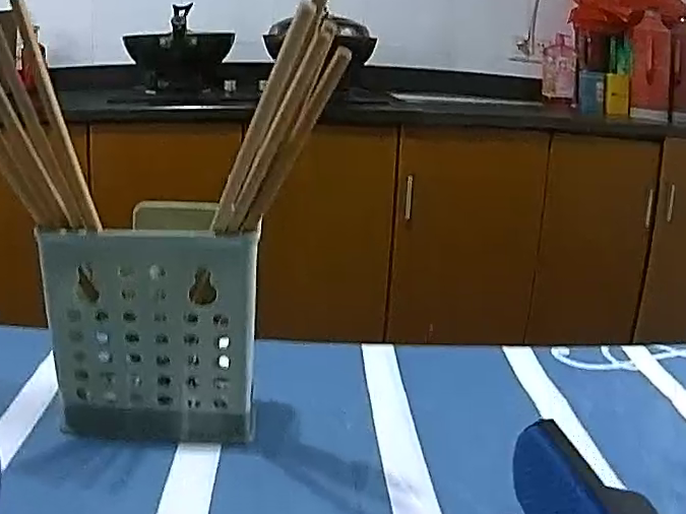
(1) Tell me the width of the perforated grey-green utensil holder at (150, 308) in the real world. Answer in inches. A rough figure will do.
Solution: 5 inches
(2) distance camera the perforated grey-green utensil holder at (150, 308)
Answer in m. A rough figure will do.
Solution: 0.36 metres
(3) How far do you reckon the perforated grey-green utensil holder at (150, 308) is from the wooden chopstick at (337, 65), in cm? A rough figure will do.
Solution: 18 centimetres
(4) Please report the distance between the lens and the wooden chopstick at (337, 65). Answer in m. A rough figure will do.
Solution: 0.29 metres
